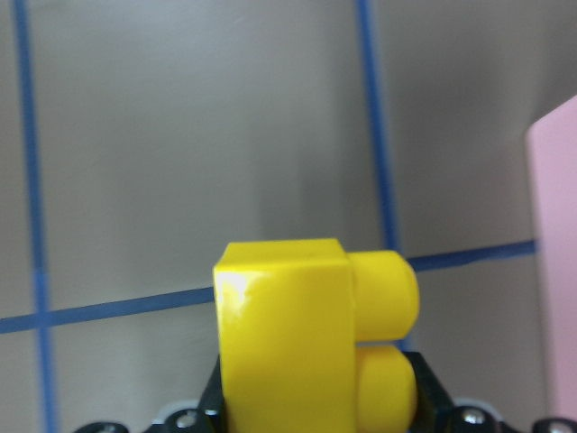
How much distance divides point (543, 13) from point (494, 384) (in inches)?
10.45

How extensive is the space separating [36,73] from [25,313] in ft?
0.547

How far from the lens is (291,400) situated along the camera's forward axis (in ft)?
0.437

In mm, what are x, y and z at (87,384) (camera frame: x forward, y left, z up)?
(283, 138, -113)

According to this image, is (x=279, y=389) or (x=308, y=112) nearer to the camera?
(x=279, y=389)

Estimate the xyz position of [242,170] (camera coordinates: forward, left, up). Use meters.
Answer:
(0.291, 0.033, 0.033)

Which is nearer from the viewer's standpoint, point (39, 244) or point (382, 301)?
point (382, 301)

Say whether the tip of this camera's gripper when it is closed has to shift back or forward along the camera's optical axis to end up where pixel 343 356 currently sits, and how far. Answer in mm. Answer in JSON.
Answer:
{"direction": "back", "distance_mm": 28}

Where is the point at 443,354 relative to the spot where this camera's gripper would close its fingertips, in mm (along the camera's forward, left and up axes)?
(127, -92, -36)

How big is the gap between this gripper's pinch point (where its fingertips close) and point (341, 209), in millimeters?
147

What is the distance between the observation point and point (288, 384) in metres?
0.132

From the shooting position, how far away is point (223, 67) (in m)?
0.294

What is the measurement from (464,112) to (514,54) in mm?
56

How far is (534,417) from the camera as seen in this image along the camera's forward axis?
287 millimetres

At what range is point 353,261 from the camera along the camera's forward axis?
14.4 centimetres

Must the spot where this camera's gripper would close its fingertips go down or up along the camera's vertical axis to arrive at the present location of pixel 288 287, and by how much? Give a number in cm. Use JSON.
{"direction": "up", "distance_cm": 3.6}

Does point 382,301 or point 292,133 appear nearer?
point 382,301

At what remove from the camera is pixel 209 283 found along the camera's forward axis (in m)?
0.287

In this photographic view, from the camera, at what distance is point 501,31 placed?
298 mm

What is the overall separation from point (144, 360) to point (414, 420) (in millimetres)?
205

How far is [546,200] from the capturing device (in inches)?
10.89

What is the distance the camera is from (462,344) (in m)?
0.288

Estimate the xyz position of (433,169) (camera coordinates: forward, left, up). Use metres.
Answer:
(0.293, -0.100, 0.034)

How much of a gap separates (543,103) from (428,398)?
0.260 meters

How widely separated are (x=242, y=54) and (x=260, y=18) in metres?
0.029
